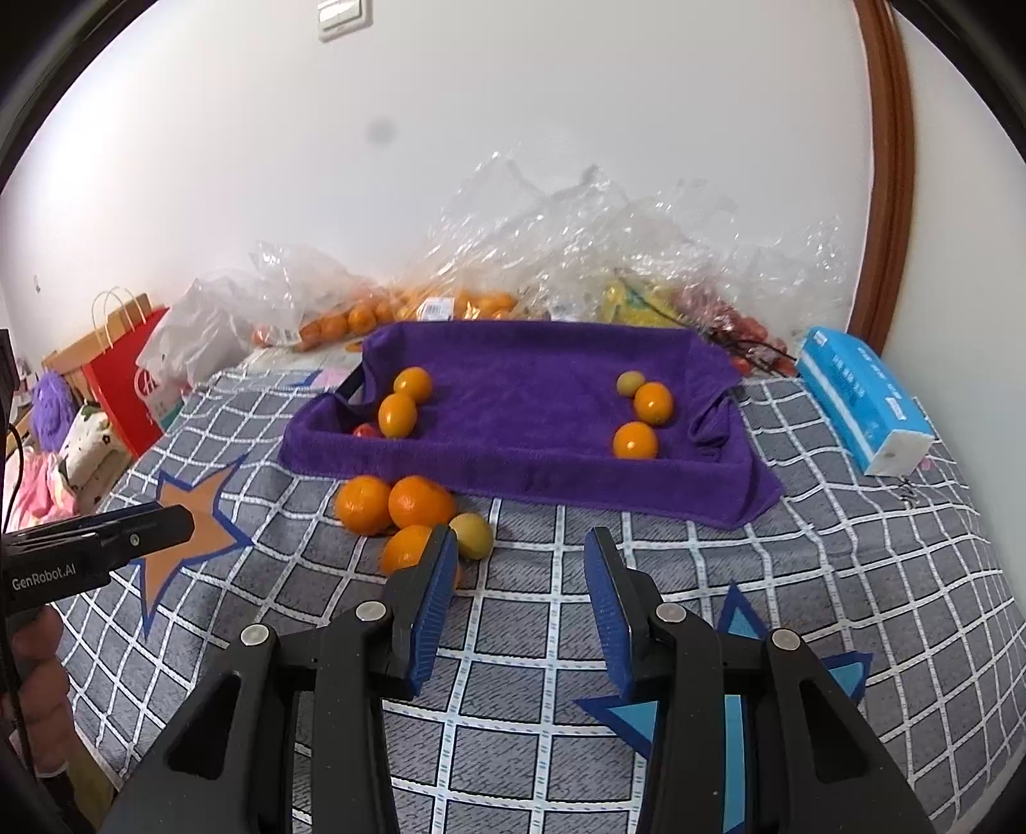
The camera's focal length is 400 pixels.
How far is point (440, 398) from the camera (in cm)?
35.6
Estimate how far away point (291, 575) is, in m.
0.21
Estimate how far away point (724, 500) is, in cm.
22.5
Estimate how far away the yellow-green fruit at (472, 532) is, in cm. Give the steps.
Physical size ≈ 2.9 cm
Opposite edges: (465, 512), (483, 559)
Size in pixels = √((483 - 465)² + (559 - 512)²) = 50 px
Depth = focal length · physical size / size in pixels = 400 · 2.9 / 50 = 23.2 cm
